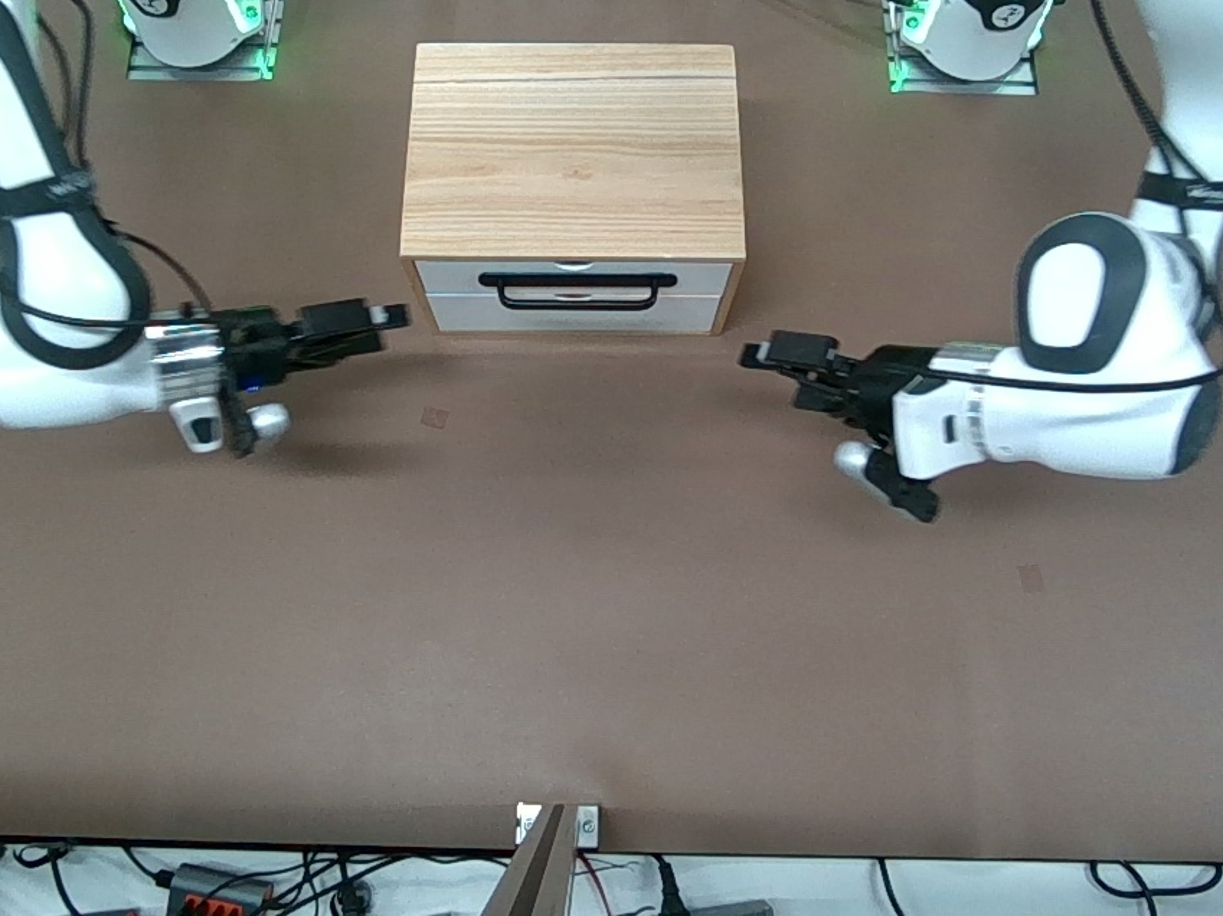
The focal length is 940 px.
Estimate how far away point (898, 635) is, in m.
1.03
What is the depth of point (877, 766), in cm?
98.4
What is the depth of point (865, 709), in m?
1.00
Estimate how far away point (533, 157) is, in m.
0.98
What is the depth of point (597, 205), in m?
0.95
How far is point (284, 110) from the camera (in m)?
1.25
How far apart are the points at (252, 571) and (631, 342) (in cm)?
51.0
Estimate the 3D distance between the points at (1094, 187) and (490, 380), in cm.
81.1
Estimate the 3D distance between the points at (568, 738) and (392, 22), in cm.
96.0
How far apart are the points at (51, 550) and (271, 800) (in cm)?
37.9
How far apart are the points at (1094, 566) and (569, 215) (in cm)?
70.4
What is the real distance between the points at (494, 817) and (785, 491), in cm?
47.4
